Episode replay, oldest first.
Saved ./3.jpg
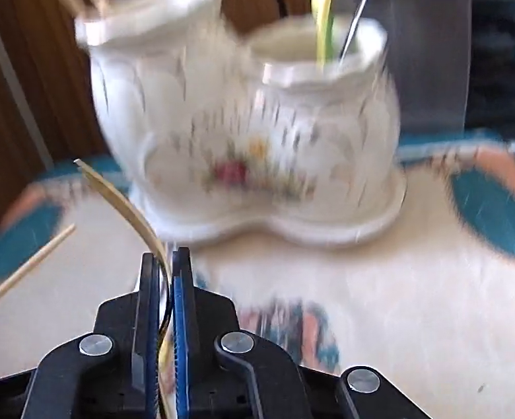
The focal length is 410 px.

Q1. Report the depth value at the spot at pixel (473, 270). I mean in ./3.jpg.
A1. 0.217m

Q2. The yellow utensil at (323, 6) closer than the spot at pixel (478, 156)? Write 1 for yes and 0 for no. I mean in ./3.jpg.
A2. 1

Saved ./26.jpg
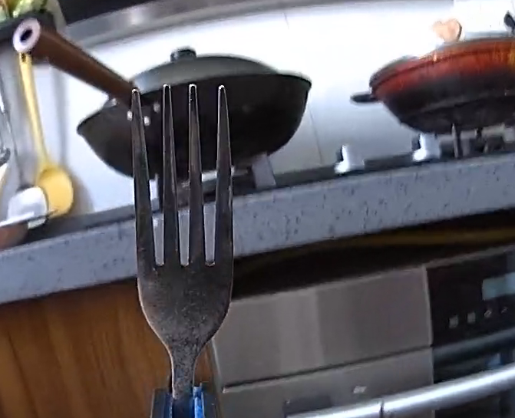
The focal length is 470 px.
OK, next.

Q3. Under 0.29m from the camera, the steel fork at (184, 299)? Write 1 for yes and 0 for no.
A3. 1

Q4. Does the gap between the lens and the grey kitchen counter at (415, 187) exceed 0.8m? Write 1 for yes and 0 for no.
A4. 0

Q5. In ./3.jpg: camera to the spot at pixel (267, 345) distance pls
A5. 0.084m

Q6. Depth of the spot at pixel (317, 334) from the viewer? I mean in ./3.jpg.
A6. 0.207m

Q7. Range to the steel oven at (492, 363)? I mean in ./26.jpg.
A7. 0.411m

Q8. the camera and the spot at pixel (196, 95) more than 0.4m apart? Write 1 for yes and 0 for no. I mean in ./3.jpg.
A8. 0

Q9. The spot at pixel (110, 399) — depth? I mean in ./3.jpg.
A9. 0.070m

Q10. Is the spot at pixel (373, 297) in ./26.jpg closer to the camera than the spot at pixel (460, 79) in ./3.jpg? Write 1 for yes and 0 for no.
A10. 1

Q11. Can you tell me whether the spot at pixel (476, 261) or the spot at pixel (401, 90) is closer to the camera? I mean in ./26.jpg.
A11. the spot at pixel (476, 261)

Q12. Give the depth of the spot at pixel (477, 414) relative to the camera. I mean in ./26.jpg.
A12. 0.415m

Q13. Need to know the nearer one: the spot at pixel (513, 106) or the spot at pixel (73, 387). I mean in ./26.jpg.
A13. the spot at pixel (73, 387)

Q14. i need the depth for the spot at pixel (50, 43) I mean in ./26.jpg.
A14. 0.378m

